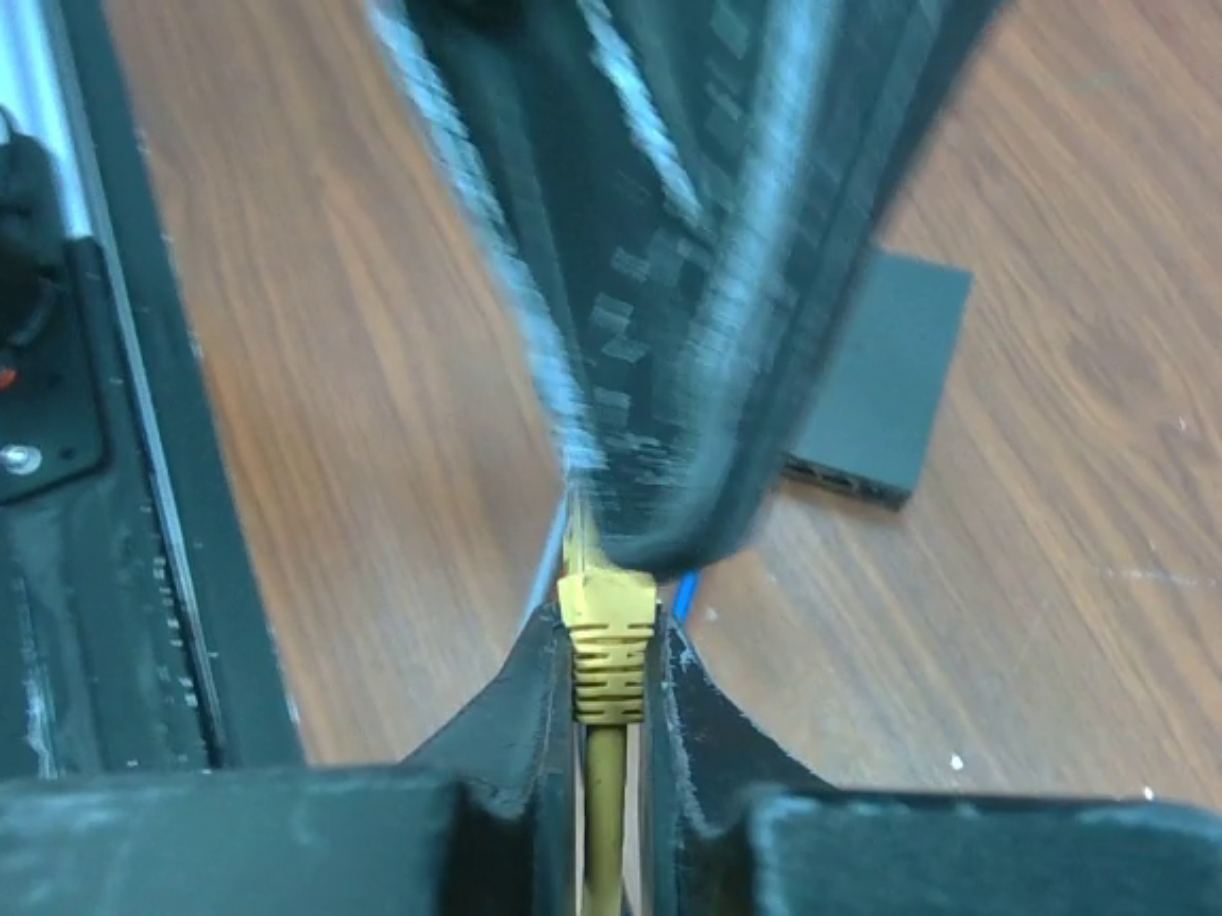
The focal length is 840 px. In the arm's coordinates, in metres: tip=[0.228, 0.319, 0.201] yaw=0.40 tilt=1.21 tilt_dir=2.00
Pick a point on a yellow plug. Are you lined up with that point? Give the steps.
Yellow plug: pixel (608, 604)
Going straight down, the gripper lands at: (610, 623)
Error right in the image ≈ 0.002 m
Error up in the image ≈ -0.002 m
Image right, in the arm's axes = (cos(yaw), sin(yaw)) = (cos(0.40), sin(0.40)) = (0.921, 0.389)
Image up, in the arm's axes = (-sin(yaw), cos(yaw)) = (-0.389, 0.921)
Move = error right × image right + error up × image up = 0.002 × (0.921, 0.389) + (-0.002) × (-0.389, 0.921) = (0.003, -0.001) m
New position = tip + move = (0.228, 0.319) + (0.003, -0.001) = (0.231, 0.318) m
Distance to move = √(0.003² + (-0.001)²) = 0.003 m
Lined up (within 0.02 m)? 0.003 < 0.02, so yes
